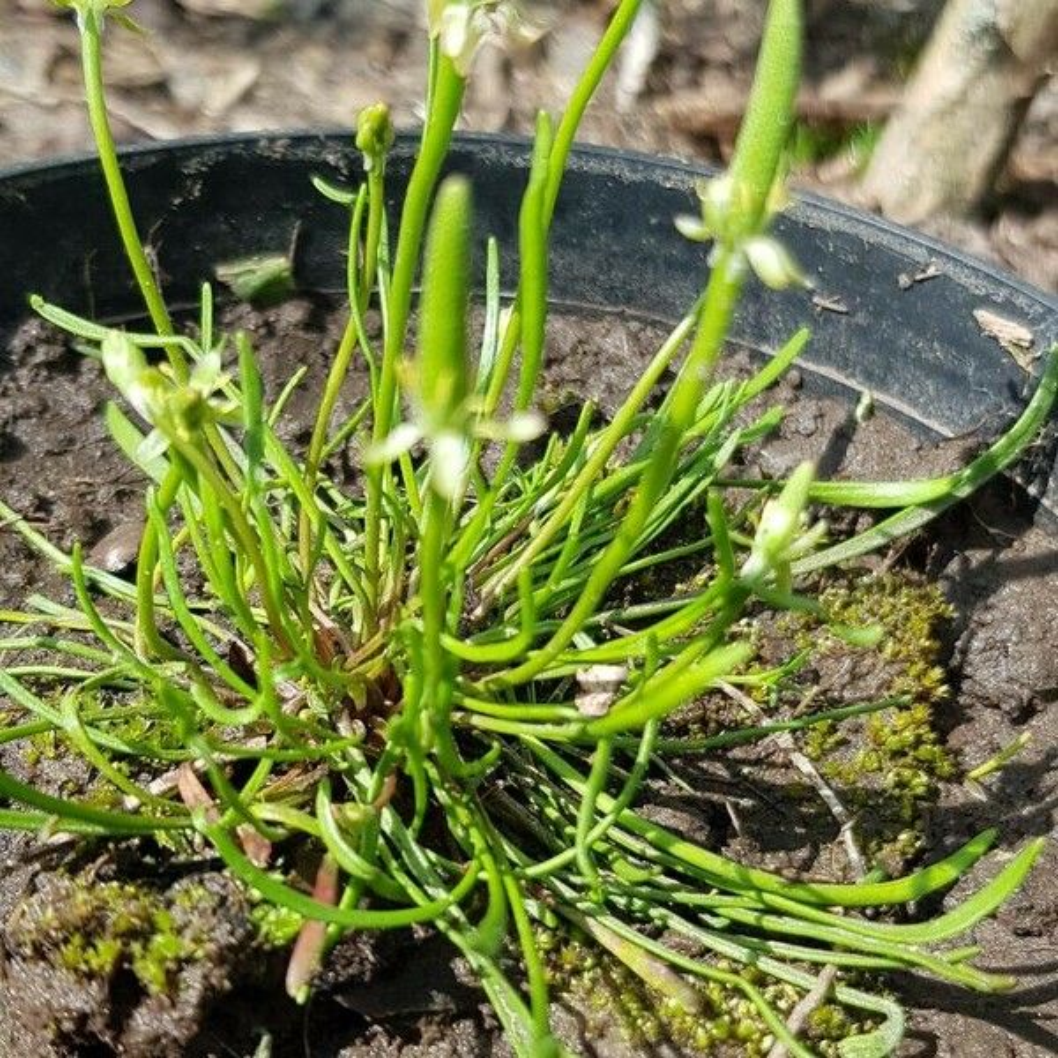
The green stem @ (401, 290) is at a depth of twenty-three centimetres.
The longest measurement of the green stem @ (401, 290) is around seven centimetres.
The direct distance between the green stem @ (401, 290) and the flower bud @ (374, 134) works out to two centimetres.
